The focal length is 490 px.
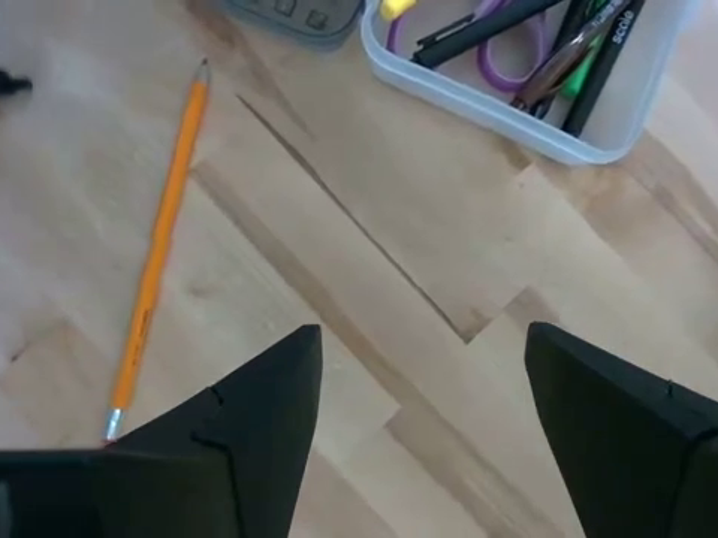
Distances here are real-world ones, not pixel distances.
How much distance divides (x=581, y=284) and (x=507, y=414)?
0.248 feet

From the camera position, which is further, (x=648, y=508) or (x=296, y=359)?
(x=296, y=359)

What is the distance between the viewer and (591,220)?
243 millimetres

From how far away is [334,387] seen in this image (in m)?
0.240

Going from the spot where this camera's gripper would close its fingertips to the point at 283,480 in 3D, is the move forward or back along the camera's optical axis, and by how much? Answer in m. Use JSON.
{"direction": "back", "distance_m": 0.030}

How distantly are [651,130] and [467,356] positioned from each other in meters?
0.153

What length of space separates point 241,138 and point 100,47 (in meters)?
0.083

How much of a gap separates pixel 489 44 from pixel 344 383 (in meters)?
0.182

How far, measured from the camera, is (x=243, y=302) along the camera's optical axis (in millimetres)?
242

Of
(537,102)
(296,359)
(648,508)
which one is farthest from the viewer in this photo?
(537,102)

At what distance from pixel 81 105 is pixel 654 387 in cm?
27.1

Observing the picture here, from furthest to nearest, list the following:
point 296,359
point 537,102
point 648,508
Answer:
1. point 537,102
2. point 296,359
3. point 648,508

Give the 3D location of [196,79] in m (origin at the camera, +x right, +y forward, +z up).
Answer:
(-0.080, 0.247, 0.094)

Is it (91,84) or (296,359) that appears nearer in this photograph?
(296,359)

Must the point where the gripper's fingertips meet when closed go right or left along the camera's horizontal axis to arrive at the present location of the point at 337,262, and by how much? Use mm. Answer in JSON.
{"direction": "left", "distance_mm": 28}

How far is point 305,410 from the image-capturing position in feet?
0.296

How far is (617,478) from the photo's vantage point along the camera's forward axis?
2.82 inches

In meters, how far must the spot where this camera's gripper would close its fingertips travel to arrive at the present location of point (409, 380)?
0.137

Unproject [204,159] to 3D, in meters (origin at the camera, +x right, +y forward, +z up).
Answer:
(-0.076, 0.246, 0.054)

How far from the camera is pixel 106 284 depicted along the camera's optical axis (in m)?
0.243

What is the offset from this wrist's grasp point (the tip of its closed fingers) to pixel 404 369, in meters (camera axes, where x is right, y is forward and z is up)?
(0.005, 0.132, -0.031)

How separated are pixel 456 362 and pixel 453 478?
0.058m

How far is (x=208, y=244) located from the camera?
244 millimetres

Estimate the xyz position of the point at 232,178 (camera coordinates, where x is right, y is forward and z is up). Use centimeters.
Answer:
(-6.2, 24.5, 4.5)

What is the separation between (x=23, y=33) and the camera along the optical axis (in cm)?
24.9

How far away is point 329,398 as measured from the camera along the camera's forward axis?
24.0 centimetres

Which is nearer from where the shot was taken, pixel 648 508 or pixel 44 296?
pixel 648 508
